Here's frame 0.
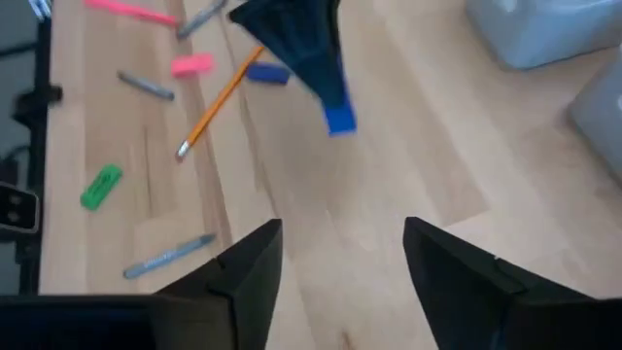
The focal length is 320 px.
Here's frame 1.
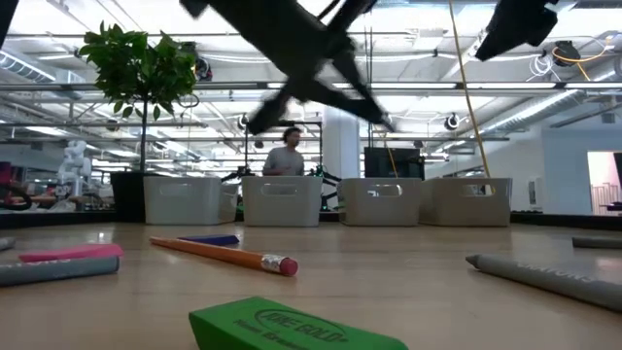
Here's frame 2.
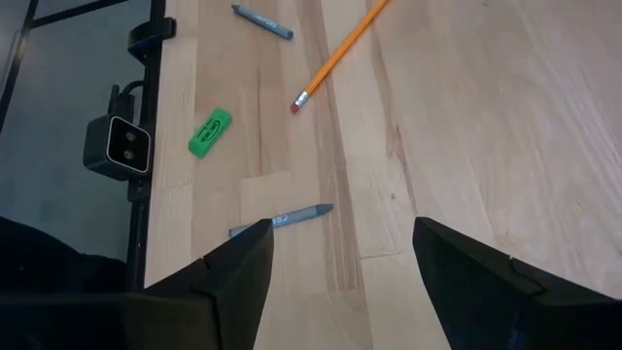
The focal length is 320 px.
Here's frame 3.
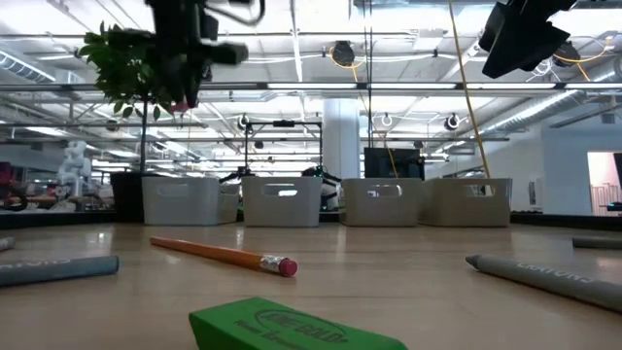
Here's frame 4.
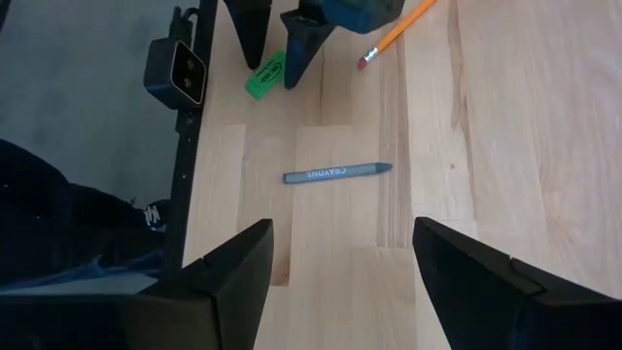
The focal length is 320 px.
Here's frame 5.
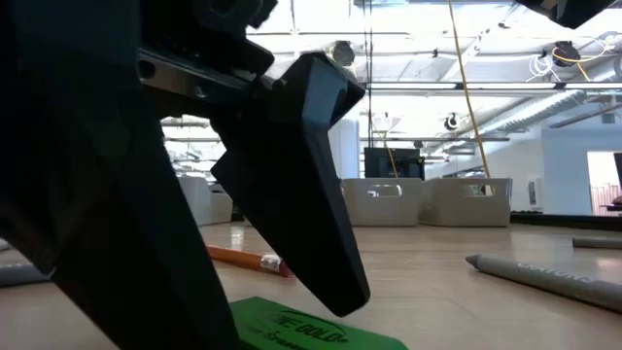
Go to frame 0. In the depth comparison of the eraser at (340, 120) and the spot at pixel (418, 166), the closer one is the eraser at (340, 120).
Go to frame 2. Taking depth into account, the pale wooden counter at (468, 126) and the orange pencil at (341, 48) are 130 mm apart.
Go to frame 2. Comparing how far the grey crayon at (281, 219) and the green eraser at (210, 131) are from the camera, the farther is the green eraser.
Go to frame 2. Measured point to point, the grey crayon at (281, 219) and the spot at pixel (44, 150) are 1847 mm apart.
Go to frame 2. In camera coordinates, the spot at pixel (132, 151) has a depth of 278 mm.
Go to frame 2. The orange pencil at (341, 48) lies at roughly 287 mm from the camera.
